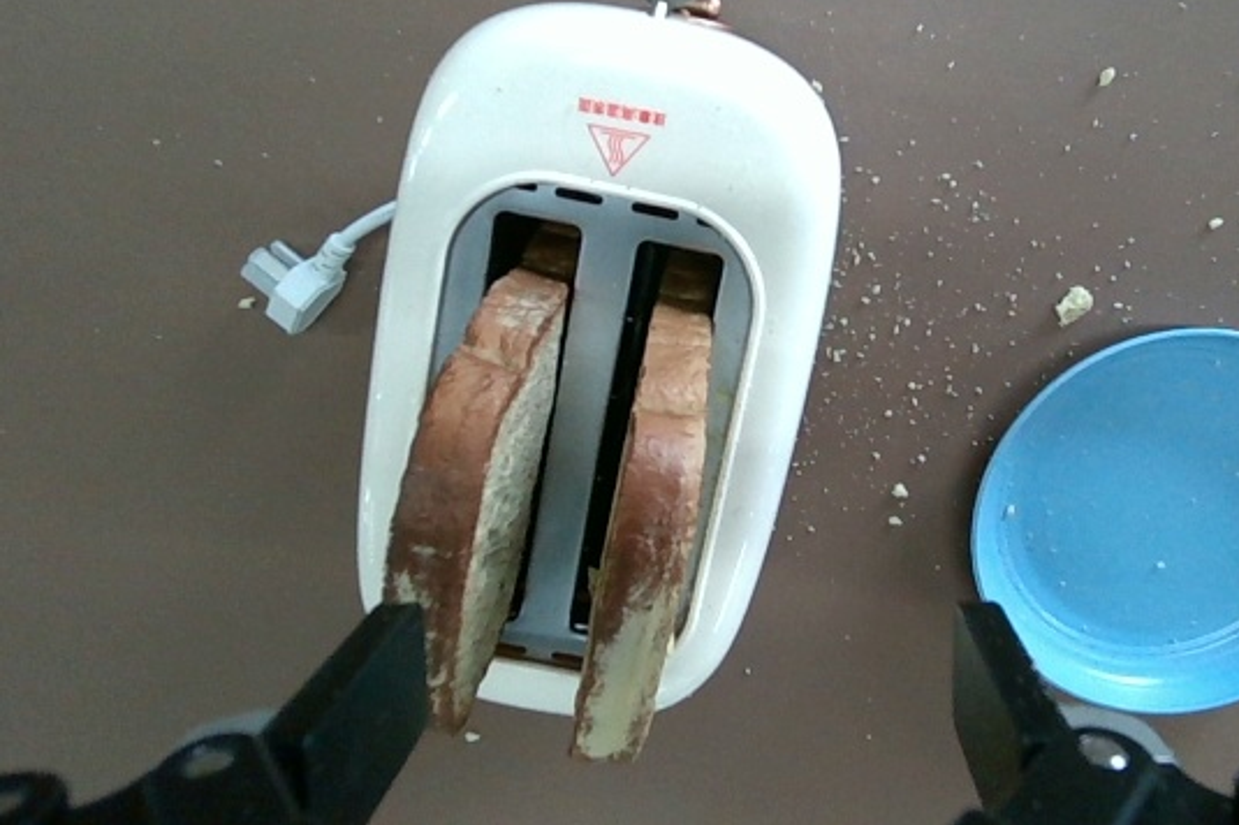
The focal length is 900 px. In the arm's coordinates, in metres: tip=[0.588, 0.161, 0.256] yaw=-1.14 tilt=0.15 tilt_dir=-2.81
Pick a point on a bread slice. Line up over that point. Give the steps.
Bread slice: pixel (656, 501)
Going straight down, the gripper lands at: (705, 523)
Error right in the image ≈ -0.010 m
Error up in the image ≈ 0.006 m
Image right, in the arm's axes = (cos(yaw), sin(yaw)) = (cos(-1.14), sin(-1.14)) = (0.418, -0.909)
Image up, in the arm's axes = (-sin(yaw), cos(yaw)) = (0.909, 0.418)
Move = error right × image right + error up × image up = -0.010 × (0.418, -0.909) + 0.006 × (0.909, 0.418) = (0.001, 0.012) m
Goal = tip + move = (0.588, 0.161) + (0.001, 0.012) = (0.589, 0.173) m
Distance to move = √(0.001² + 0.012²) = 0.012 m
Lined up already (within 0.02 m)? 0.012 < 0.02, so yes
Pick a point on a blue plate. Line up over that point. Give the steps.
Blue plate: pixel (1182, 520)
Going straight down, the gripper lands at: (705, 523)
Error right in the image ≈ 0.217 m
Error up in the image ≈ -0.121 m
Image right, in the arm's axes = (cos(yaw), sin(yaw)) = (cos(-1.14), sin(-1.14)) = (0.418, -0.909)
Image up, in the arm's axes = (-sin(yaw), cos(yaw)) = (0.909, 0.418)
Move = error right × image right + error up × image up = 0.217 × (0.418, -0.909) + (-0.121) × (0.909, 0.418) = (-0.019, -0.248) m
Goal = tip + move = (0.588, 0.161) + (-0.019, -0.248) = (0.569, -0.087) m
Distance to move = √((-0.019)² + (-0.248)²) = 0.249 m
Lined up already (within 0.02 m)? 0.249 ≥ 0.02, so no
